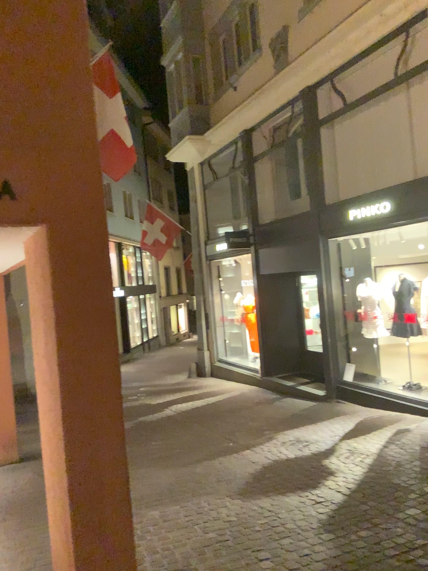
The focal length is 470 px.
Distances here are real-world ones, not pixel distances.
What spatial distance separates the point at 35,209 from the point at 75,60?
29.9 inches

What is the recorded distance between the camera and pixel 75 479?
7.23ft

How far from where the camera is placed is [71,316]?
2254mm

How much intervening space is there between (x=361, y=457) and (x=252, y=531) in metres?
1.83

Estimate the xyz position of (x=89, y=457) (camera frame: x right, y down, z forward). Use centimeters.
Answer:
(-58, 84, 223)

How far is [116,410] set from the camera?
2.31 meters

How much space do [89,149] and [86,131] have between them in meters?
0.09

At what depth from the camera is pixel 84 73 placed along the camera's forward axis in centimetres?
231

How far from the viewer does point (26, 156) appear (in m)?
2.17

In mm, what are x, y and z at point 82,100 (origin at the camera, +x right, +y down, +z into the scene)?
(-633, -867, 2303)

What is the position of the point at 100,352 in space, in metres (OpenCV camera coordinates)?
(-0.54, 0.35, 2.28)

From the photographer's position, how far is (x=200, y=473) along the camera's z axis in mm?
4988

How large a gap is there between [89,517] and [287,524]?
1.97m

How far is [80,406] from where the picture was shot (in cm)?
222

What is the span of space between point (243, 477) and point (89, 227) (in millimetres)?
3430

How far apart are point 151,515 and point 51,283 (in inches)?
106

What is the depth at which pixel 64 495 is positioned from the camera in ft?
7.39

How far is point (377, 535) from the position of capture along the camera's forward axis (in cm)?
335
